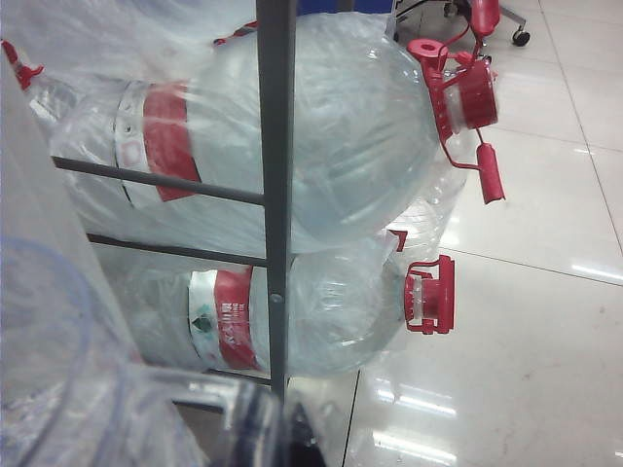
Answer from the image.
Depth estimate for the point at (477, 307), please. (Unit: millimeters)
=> 954 millimeters
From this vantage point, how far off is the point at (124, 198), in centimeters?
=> 46.5 centimeters
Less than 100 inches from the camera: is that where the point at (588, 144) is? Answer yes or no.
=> yes
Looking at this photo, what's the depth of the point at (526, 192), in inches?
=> 48.2 inches
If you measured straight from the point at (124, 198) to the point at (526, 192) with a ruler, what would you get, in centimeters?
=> 108.7 centimeters
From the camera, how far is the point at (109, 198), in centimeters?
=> 47.1 centimeters
